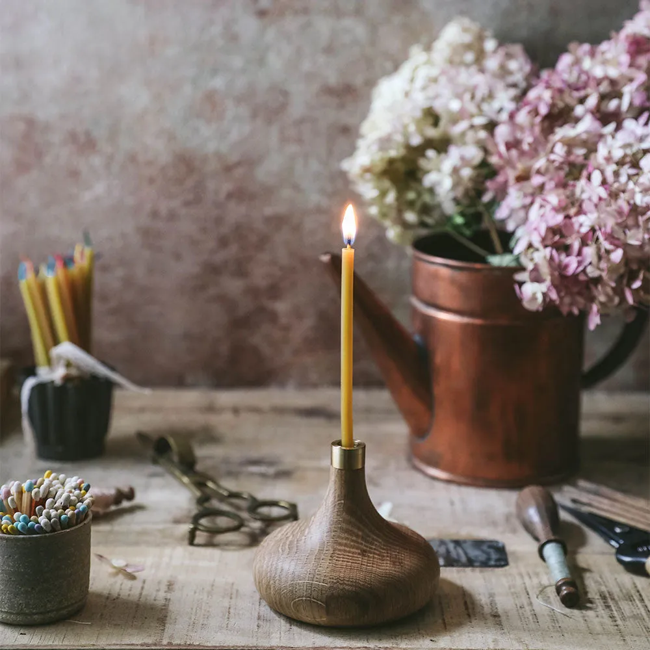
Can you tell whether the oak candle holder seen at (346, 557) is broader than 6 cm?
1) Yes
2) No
1)
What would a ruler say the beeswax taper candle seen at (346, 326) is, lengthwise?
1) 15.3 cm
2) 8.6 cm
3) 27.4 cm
1)
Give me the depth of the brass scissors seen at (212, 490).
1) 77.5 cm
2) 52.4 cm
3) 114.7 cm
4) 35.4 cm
3)
